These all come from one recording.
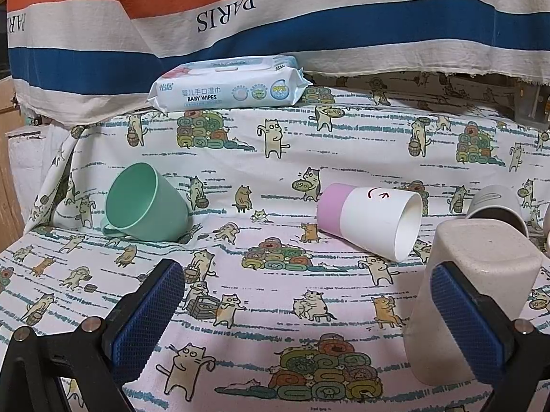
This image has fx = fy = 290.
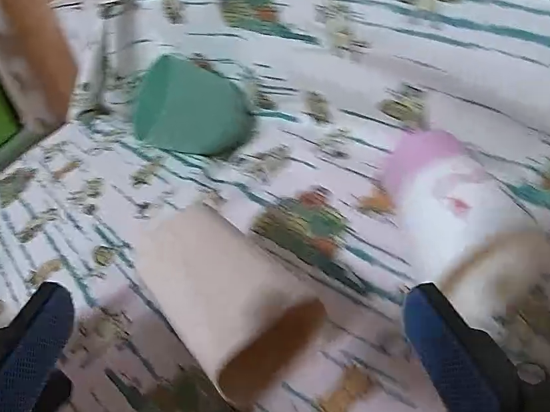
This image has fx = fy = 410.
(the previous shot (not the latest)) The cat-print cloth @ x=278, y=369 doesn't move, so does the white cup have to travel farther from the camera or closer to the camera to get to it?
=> closer
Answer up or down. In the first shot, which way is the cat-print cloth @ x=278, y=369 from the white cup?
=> down
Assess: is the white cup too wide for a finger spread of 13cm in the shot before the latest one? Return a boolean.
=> false
